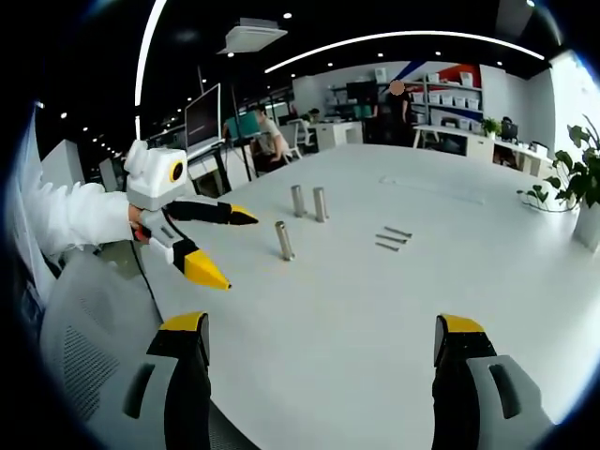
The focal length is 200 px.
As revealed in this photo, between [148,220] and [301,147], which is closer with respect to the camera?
[148,220]

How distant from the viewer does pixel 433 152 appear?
81.7 centimetres

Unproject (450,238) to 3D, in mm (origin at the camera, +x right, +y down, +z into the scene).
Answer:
(234, 15, 277)

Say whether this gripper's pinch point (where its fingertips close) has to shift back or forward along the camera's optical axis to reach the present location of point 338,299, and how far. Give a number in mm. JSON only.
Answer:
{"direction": "forward", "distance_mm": 100}

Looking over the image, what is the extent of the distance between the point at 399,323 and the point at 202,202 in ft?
0.938

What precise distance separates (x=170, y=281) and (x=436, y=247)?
17.93 inches

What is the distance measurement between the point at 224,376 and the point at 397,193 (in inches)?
19.06

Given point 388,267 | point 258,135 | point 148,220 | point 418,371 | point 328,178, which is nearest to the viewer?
point 418,371

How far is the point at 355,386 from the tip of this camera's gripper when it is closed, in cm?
8.5

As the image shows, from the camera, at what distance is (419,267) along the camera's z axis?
0.242 meters

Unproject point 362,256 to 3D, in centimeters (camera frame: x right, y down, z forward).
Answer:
(7.5, 3.9, 28.4)

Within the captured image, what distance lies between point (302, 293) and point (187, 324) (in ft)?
0.570

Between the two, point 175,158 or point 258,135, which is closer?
point 175,158

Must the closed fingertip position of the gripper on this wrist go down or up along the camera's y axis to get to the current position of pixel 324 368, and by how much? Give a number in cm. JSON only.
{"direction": "down", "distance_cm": 6.9}

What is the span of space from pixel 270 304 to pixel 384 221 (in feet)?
0.808

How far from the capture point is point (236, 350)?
17.9 centimetres

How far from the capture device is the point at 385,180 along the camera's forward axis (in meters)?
0.527

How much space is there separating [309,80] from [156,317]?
6.356 metres

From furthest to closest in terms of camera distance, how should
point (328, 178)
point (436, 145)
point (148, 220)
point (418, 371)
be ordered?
point (436, 145) → point (328, 178) → point (148, 220) → point (418, 371)

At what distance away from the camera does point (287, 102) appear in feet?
16.273

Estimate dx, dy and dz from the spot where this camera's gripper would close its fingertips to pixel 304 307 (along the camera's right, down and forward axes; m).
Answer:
(-0.012, 0.030, 0.096)

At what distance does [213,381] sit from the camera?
14.4 centimetres

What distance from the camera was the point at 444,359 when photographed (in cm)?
6.0

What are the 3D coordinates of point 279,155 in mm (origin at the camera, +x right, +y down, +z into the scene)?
(-353, -842, 2122)

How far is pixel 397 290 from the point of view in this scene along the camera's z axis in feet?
0.721

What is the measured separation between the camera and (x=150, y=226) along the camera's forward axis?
158mm

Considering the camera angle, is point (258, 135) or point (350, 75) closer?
point (258, 135)
